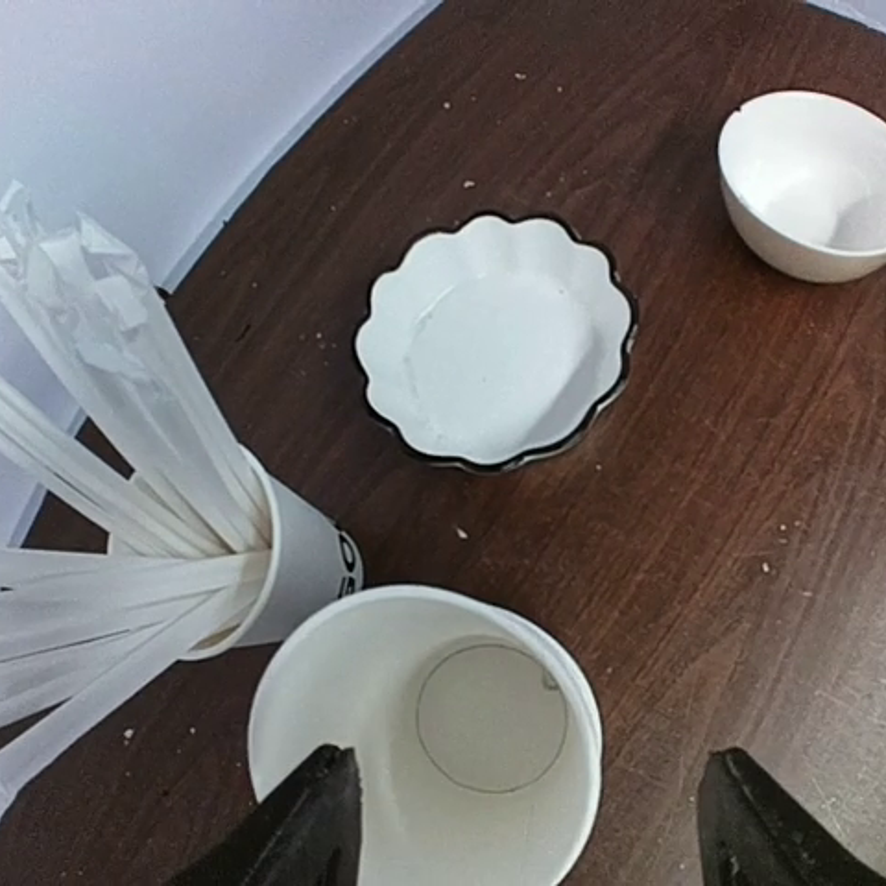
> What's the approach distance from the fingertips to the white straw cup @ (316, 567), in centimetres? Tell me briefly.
Roughly 14.4 cm.
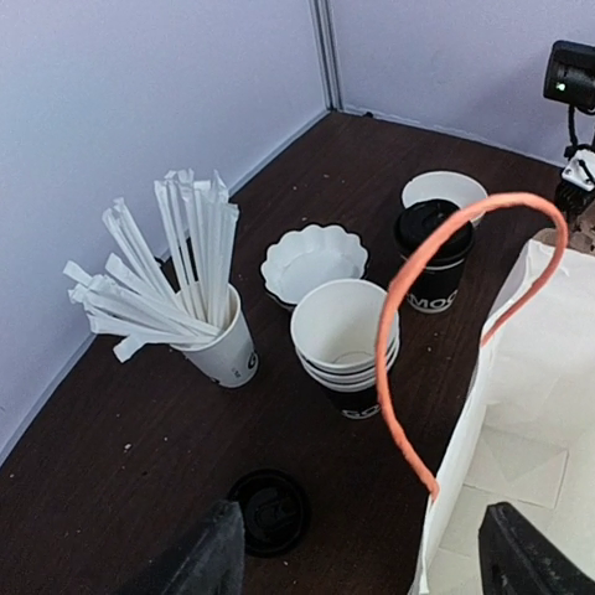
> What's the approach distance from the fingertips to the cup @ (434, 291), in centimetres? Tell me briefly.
Roughly 37.1 cm.
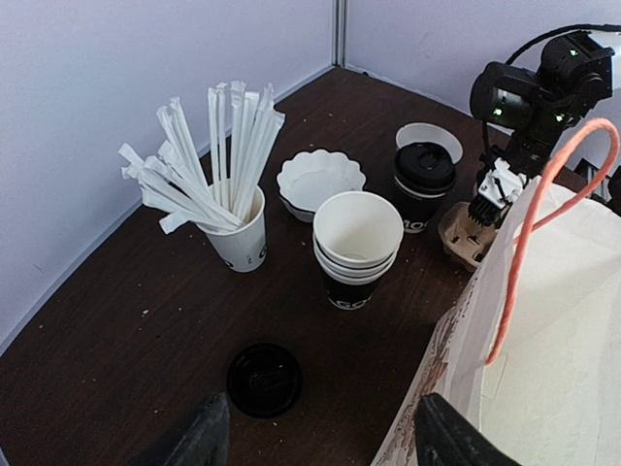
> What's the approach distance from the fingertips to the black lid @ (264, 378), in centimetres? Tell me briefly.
Roughly 19.6 cm.
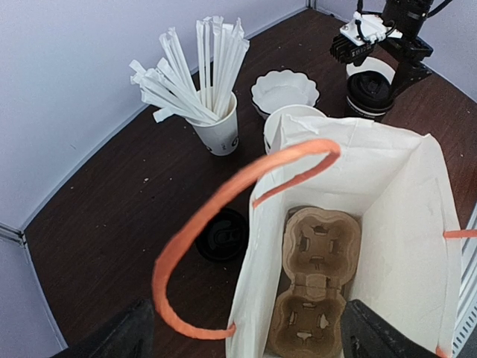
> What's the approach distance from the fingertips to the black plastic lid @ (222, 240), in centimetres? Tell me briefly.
Roughly 26.4 cm.
